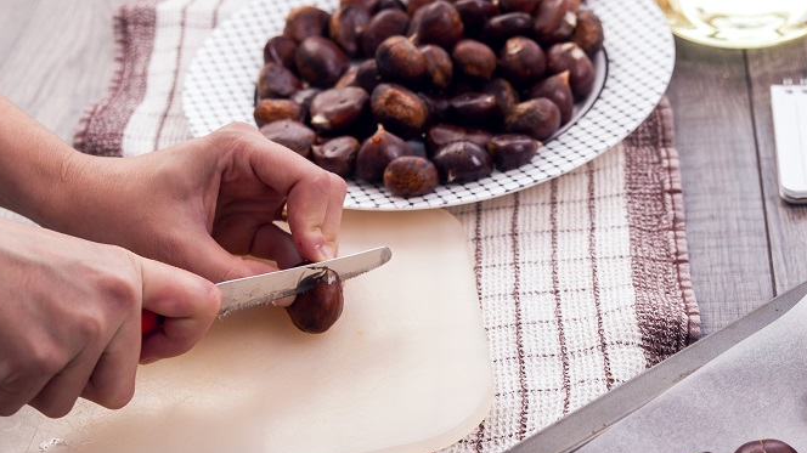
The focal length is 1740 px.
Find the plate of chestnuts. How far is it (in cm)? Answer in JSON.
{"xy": [438, 68], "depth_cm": 89.9}
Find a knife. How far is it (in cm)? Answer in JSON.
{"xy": [148, 321], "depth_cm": 73.3}
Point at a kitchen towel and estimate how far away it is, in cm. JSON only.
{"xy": [497, 235], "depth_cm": 86.5}
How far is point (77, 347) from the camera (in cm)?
68.9
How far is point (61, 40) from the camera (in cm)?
102.4
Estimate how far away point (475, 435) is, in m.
0.77
